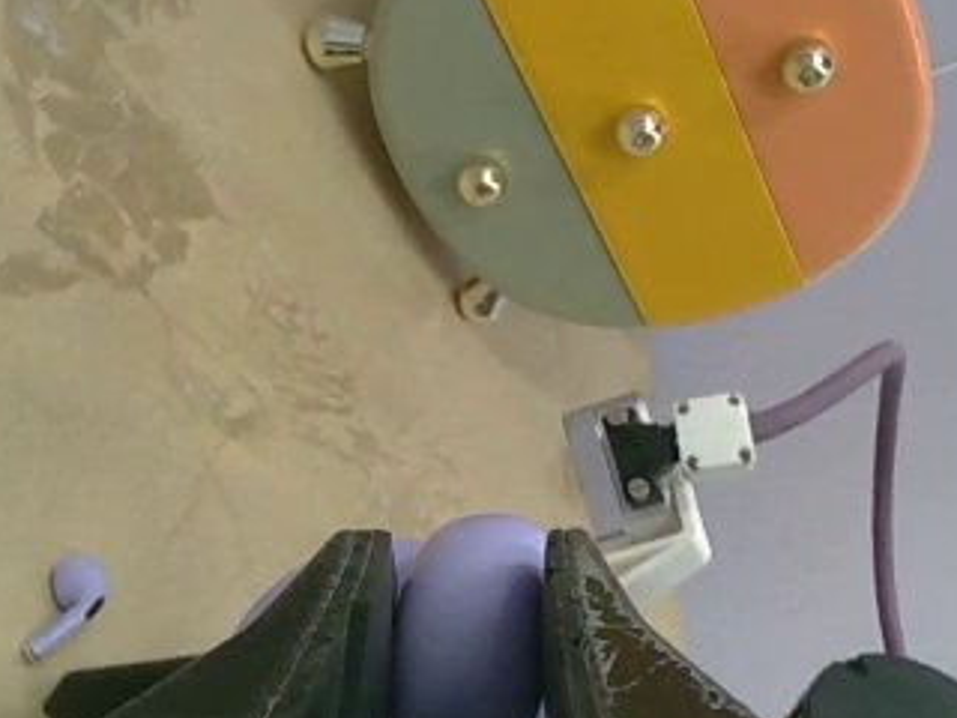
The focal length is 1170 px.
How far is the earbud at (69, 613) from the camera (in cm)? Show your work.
Actual size ≈ 2.7 cm
Endpoints: (55, 651), (90, 559)
Apparent size = √((90 - 55)² + (651 - 559)²) = 98 px
Distance from the camera = focal length × actual size / apparent size = 1170 × 2.7 / 98 = 32.2 cm
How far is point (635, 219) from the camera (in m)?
0.534
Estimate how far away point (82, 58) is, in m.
0.395
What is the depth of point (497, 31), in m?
0.488
